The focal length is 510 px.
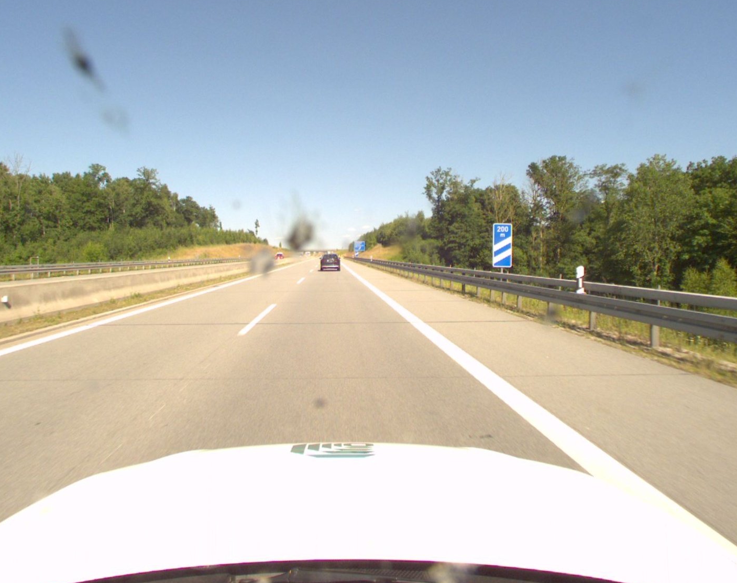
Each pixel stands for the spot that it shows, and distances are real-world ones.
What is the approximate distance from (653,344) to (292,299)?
36.6 ft

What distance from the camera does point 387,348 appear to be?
8.37 m

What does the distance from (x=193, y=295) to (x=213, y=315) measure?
7.07 meters

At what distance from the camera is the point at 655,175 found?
6909cm

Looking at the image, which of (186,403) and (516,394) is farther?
(516,394)

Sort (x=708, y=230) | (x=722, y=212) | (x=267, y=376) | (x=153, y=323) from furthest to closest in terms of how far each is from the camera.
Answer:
1. (x=722, y=212)
2. (x=708, y=230)
3. (x=153, y=323)
4. (x=267, y=376)

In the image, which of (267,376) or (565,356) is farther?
(565,356)

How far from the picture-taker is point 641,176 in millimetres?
70771

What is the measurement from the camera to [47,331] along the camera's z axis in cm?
1042

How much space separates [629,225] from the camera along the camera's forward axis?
6947 cm

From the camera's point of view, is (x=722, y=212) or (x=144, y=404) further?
(x=722, y=212)

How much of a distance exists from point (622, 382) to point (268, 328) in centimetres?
651

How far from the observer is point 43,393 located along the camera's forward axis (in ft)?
18.0

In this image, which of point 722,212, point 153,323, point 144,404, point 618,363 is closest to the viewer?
point 144,404

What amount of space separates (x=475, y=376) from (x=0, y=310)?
399 inches

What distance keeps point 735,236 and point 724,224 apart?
3.03 meters

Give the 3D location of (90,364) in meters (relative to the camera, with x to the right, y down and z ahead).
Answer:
(-4.00, 1.02, 7.05)

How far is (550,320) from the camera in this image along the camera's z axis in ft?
38.5

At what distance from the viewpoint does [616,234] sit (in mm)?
73025

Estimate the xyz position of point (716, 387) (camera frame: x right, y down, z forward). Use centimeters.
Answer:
(379, 102, 607)

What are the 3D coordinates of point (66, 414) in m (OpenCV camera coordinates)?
(-2.98, 1.18, 4.84)

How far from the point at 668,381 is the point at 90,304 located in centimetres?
1406

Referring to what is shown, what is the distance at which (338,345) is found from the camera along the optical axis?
8584 mm
